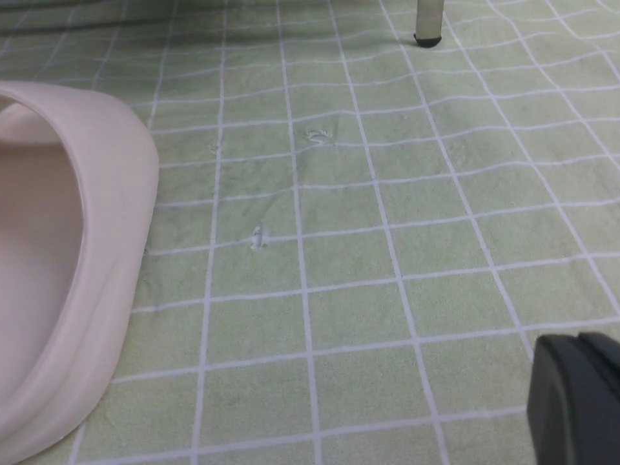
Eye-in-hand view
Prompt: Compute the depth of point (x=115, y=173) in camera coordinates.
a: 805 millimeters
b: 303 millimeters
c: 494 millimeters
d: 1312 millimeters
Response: b: 303 millimeters

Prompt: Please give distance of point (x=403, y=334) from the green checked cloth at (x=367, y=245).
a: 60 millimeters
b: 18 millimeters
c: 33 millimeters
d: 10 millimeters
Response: a: 60 millimeters

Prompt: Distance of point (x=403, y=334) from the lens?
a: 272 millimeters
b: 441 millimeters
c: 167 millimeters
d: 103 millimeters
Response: a: 272 millimeters

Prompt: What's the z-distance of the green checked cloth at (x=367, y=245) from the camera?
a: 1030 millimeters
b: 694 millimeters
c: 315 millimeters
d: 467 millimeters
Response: c: 315 millimeters

